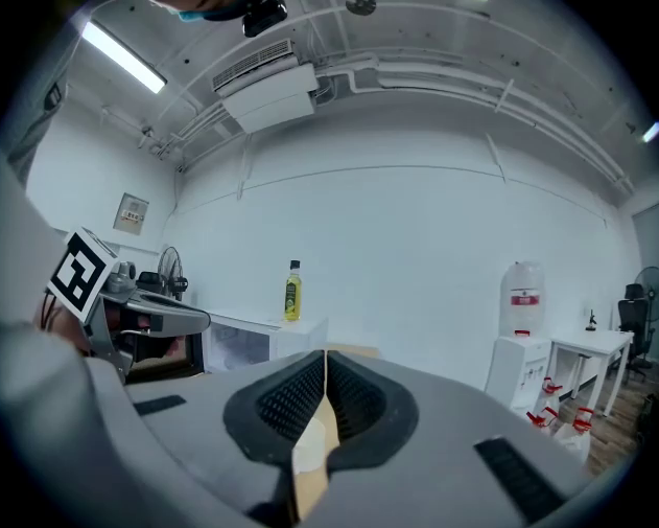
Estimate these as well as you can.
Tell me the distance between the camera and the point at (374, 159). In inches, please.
47.8
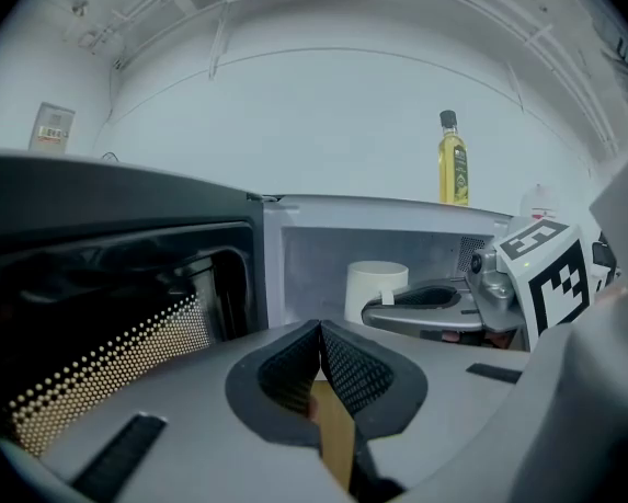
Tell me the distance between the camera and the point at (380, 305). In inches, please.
6.0
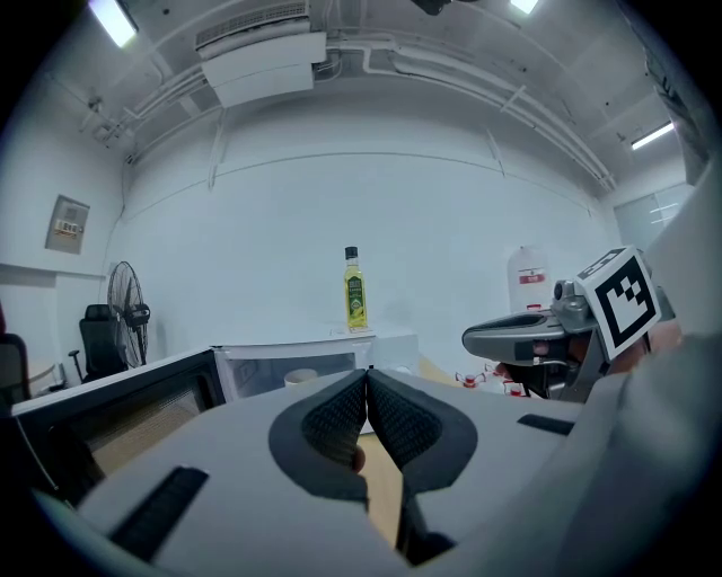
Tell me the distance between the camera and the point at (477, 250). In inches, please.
43.5
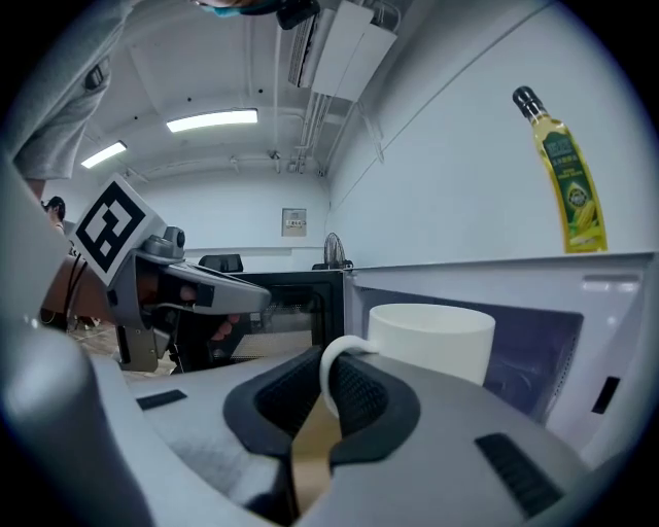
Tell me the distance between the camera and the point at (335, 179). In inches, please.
96.2
